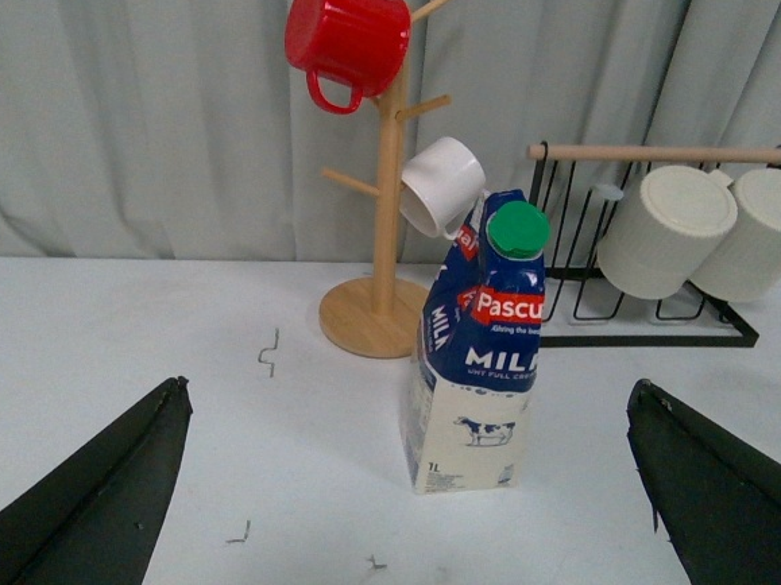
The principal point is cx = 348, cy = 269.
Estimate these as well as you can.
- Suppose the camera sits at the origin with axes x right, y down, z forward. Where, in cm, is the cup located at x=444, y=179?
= (8.2, -7.8, 46.6)
